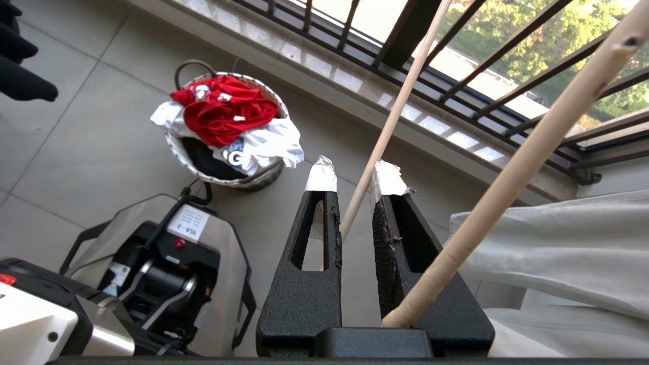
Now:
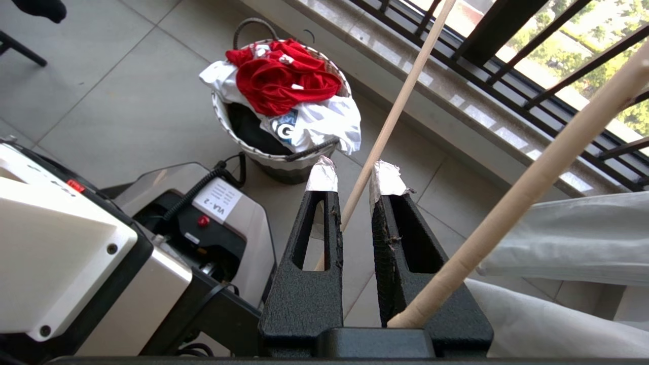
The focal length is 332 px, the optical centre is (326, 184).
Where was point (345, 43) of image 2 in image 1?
[279, 60]
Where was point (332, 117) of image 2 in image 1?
[274, 139]
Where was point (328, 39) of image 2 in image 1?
[263, 57]
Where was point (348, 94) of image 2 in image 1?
[285, 115]
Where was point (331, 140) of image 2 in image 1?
[275, 161]
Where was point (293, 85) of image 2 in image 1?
[235, 117]
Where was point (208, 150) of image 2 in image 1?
[172, 173]
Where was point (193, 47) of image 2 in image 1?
[139, 76]
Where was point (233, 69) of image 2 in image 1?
[179, 108]
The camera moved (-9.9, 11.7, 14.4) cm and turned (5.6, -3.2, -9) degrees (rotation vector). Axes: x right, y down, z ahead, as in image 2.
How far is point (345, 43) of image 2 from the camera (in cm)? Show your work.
Same point in image 1: (279, 60)
Lens distortion: small
With the camera's turn undone = (279, 60) rotated by (-5.6, 3.2, 9) degrees = (316, 92)
Disparity in y = 92 - 43 = 49 px
Pixels from centre = 92 - 184 = -92 px
Depth = (focal length * move down - pixels from centre * move ahead) / disparity = (332 * 11.7 - (-92) * 14.4) / 49 = (3884.4 - (-1324.8)) / 49 = 5209.2 / 49 = 106.3 cm
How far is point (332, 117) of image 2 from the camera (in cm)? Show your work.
Same point in image 1: (274, 139)
Lens distortion: small
With the camera's turn undone = (274, 139) rotated by (-5.6, 3.2, 9) degrees = (298, 166)
Disparity in y = 166 - 117 = 49 px
Pixels from centre = 166 - 184 = -18 px
Depth = (focal length * move down - pixels from centre * move ahead) / disparity = (332 * 11.7 - (-18) * 14.4) / 49 = (3884.4 - (-259.2)) / 49 = 4143.6 / 49 = 84.6 cm
